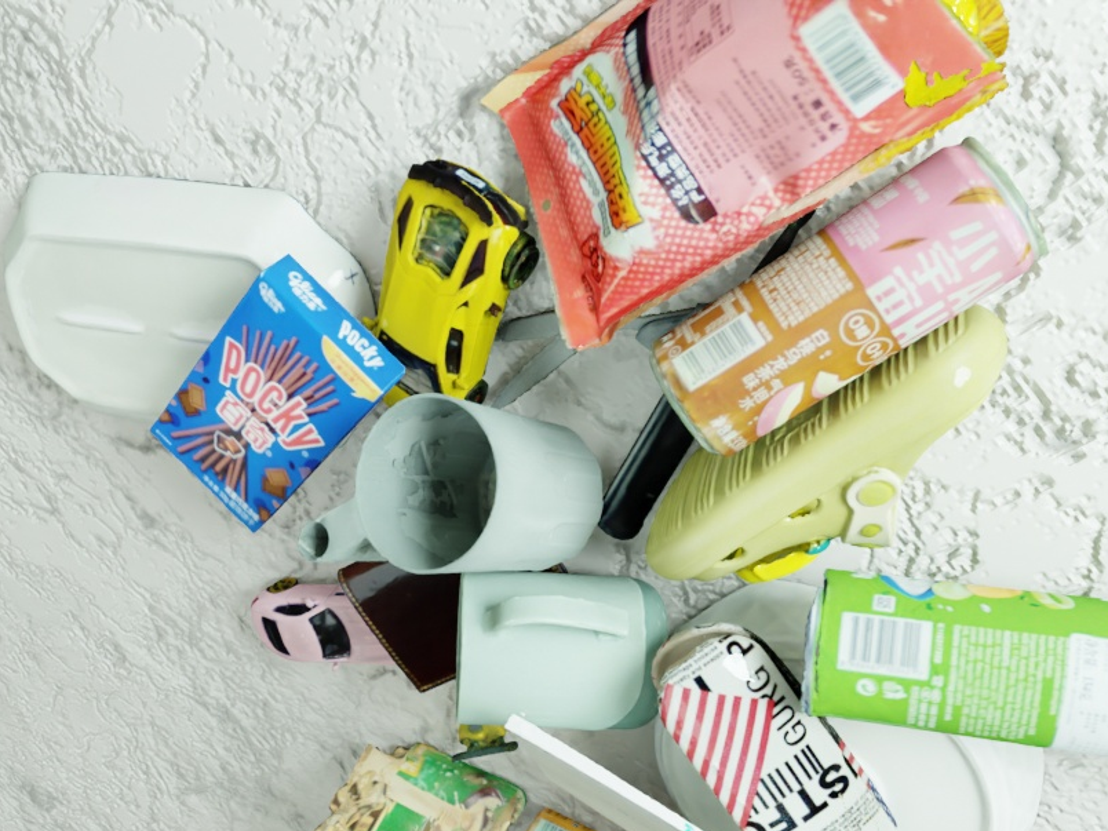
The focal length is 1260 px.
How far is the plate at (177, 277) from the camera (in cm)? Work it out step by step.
Edges: (4, 291), (373, 312)
Physical size across the line of sight ~ 21.3 cm
Size in pixels = sqrt((373 - 4)**2 + (312 - 291)**2) = 370 px
Distance = focal length * physical size / size in pixels = 1260 * 21.3 / 370 = 72.5 cm
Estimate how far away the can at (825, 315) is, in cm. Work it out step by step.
Edges: (674, 411), (1014, 185)
Physical size across the line of sight ~ 16.2 cm
Size in pixels = sqrt((1014 - 674)**2 + (411 - 185)**2) = 408 px
Distance = focal length * physical size / size in pixels = 1260 * 16.2 / 408 = 50.0 cm
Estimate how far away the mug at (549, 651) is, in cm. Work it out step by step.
Edges: (458, 634), (668, 634)
Physical size across the line of sight ~ 10.9 cm
Size in pixels = 668 - 458 = 210 px
Distance = focal length * physical size / size in pixels = 1260 * 10.9 / 210 = 65.4 cm
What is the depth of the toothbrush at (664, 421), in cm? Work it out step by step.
Edges: (802, 216), (615, 539)
Physical size across the line of sight ~ 17.4 cm
Size in pixels = sqrt((802 - 615)**2 + (539 - 216)**2) = 373 px
Distance = focal length * physical size / size in pixels = 1260 * 17.4 / 373 = 58.8 cm
